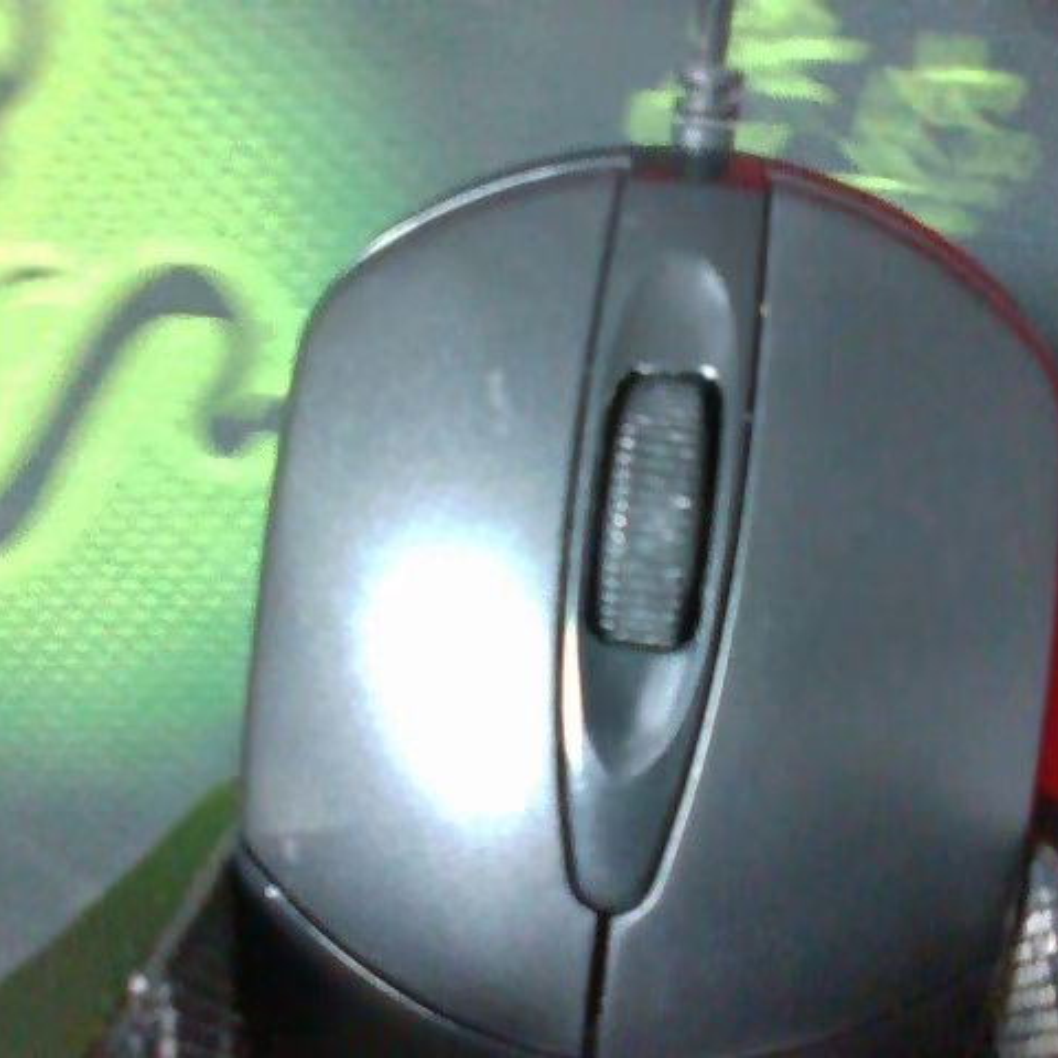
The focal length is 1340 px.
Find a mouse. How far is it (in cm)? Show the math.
Pixel: (660, 571)
Edges: (264, 587), (1052, 634)
Span in pixels = √((1052 - 264)² + (634 - 587)²) = 789 px
Physical span ≈ 5.7 cm
Distance = focal length × physical span / span in pixels = 1340 × 5.7 / 789 = 9.7 cm
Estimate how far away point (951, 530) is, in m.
0.095
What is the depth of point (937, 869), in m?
0.094
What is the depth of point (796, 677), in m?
0.092
